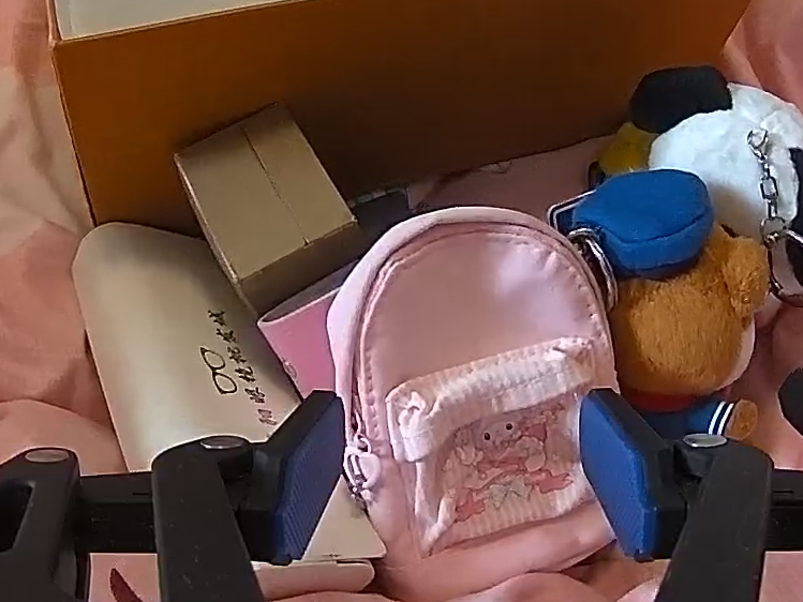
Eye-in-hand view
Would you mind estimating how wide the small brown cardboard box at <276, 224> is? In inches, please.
That'd be about 1.7 inches.

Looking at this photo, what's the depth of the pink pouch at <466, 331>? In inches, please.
Roughly 9.2 inches.

